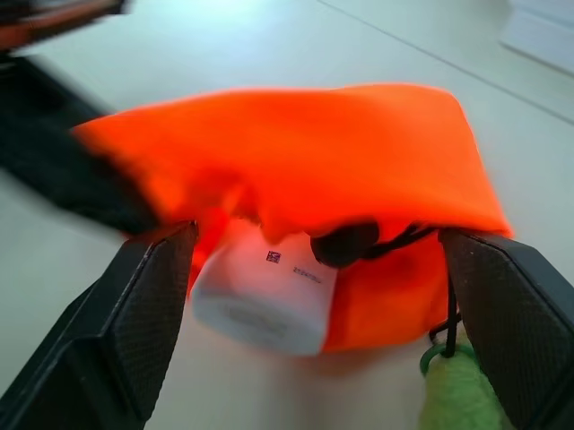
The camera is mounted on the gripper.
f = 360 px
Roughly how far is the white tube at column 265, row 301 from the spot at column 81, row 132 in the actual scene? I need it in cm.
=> Just about 7.1 cm.
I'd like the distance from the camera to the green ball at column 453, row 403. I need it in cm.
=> Close to 11.4 cm.
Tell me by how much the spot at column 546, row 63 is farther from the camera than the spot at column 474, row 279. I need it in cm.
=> The spot at column 546, row 63 is 19.3 cm farther back.
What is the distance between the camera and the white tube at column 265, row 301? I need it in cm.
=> Approximately 10.9 cm.
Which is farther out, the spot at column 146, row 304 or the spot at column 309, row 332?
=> The spot at column 309, row 332.
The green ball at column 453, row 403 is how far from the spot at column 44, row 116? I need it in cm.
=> Best guess: 15.2 cm.
